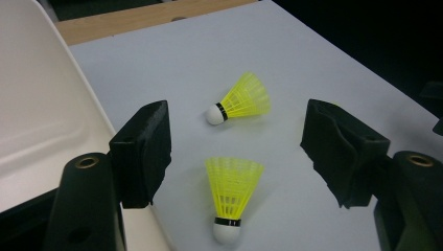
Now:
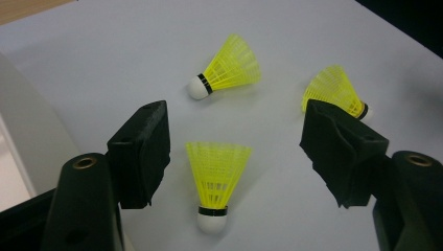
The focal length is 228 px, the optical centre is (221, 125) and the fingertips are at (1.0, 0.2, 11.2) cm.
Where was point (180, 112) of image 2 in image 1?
[197, 135]
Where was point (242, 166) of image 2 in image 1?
[255, 182]
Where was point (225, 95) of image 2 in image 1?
[237, 123]
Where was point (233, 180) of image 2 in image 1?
[247, 194]
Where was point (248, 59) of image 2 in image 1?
[260, 93]
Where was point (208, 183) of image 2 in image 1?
[224, 197]
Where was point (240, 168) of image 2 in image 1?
[254, 183]
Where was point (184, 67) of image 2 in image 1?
[202, 98]
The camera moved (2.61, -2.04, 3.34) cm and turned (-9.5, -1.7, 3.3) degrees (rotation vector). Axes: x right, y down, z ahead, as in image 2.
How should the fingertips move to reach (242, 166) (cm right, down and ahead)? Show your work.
Match in image 1: (255, 182)
Lens distortion: small
With the camera's turn undone = (255, 182) rotated by (9.5, 1.7, -3.3) degrees = (263, 141)
Disparity in y = 141 - 166 = -25 px
Pixels from centre = 141 - 125 = 16 px
Depth = (focal length * move down - pixels from centre * move ahead) / disparity = (228 * (-2.04) - 16 * 3.34) / (-25) = (-465.12 - 53.44) / (-25) = -518.56 / (-25) = 20.7 cm
Right of the camera = (x - centre x) * depth / focal length = (242 - 221) * 20.7 / 228 = 1.9 cm
Down from the camera = (y - centre y) * depth / focal length = (166 - 125) * 20.7 / 228 = 3.7 cm
Offset = (right, down, depth) - fingertips = (1.9, 3.7, 20.7) - (1.0, 0.2, 11.2) = (0.9, 3.5, 9.5) cm
Between the fingers? no
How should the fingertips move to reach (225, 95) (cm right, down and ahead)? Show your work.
Match in image 1: (237, 123)
Lens distortion: small
With the camera's turn undone = (237, 123) rotated by (9.5, 1.7, -3.3) degrees = (243, 84)
Disparity in x = 243 - 225 = 18 px
Pixels from centre = 243 - 221 = 22 px
Depth = (focal length * move right - pixels from centre * move ahead) / disparity = (228 * 2.61 - 22 * 3.34) / 18 = (595.08 - 73.48) / 18 = 521.6 / 18 = 29.0 cm
Right of the camera = (x - centre x) * depth / focal length = (225 - 221) * 29.0 / 228 = 0.5 cm
Down from the camera = (y - centre y) * depth / focal length = (95 - 125) * 29.0 / 228 = -3.8 cm
Offset = (right, down, depth) - fingertips = (0.5, -3.8, 29.0) - (1.0, 0.2, 11.2) = (-0.5, -4.0, 17.8) cm
Between the fingers? no
